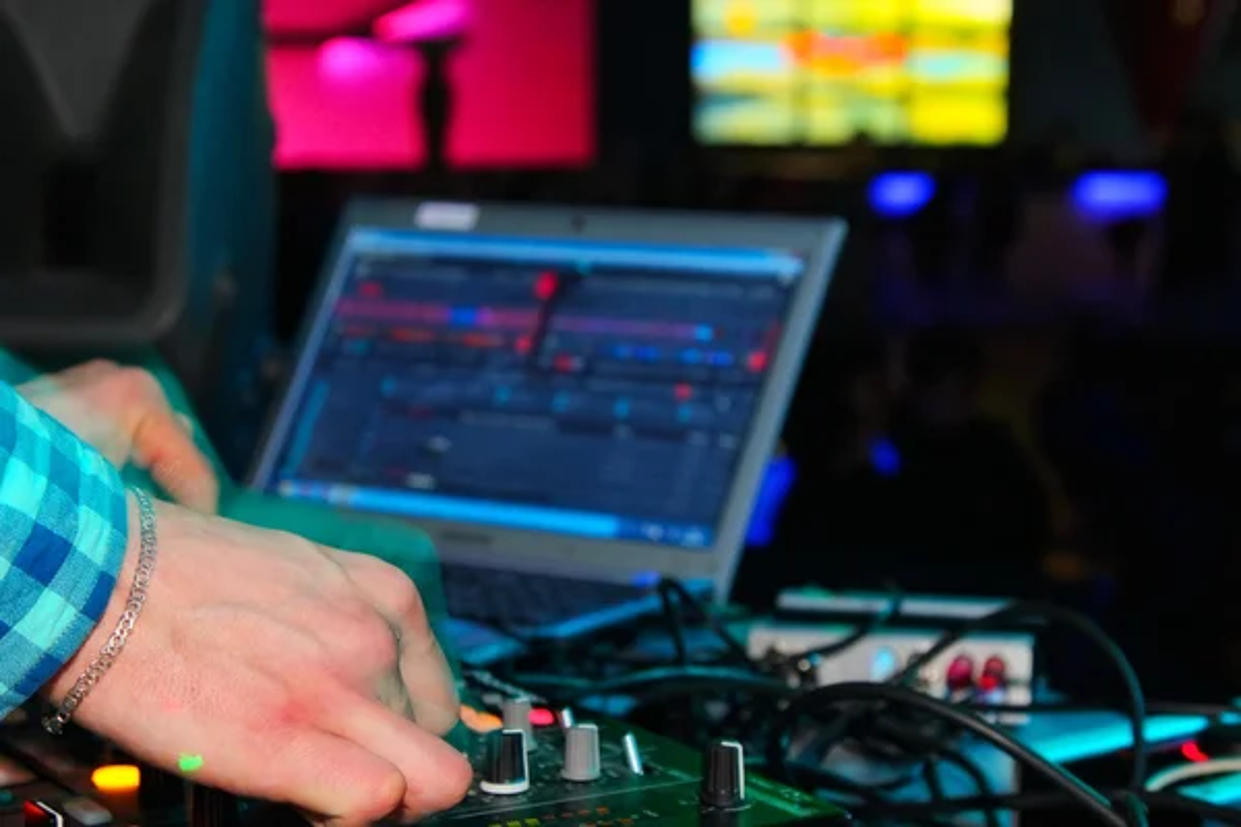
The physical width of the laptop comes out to 0.35 metres.
